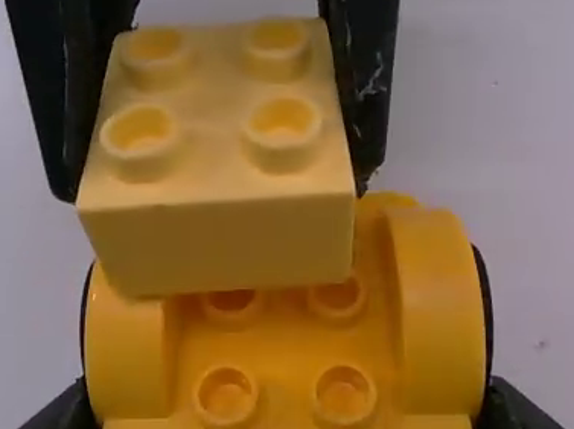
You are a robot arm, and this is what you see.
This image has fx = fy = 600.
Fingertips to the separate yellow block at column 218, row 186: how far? 4.3 centimeters
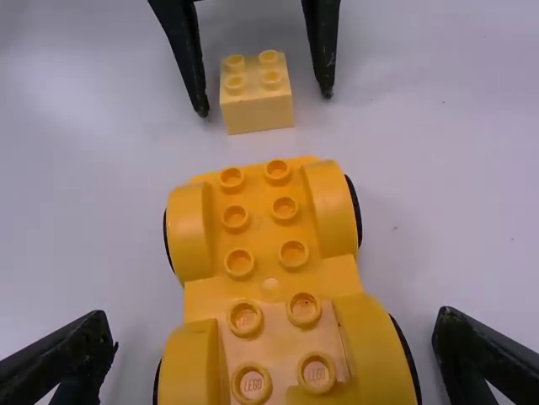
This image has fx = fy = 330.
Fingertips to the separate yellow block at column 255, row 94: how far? 9.7 centimeters
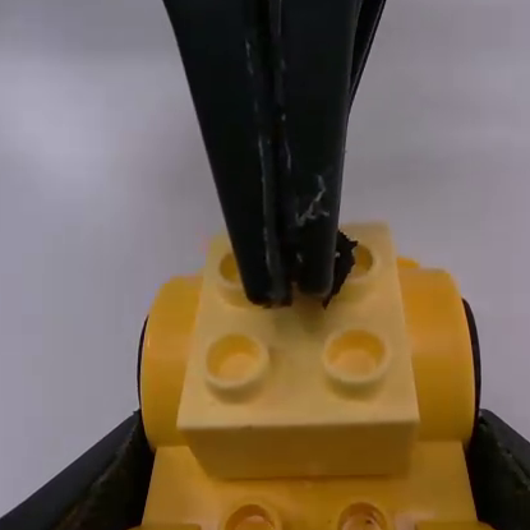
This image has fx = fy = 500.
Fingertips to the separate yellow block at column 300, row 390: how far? 3.1 centimeters
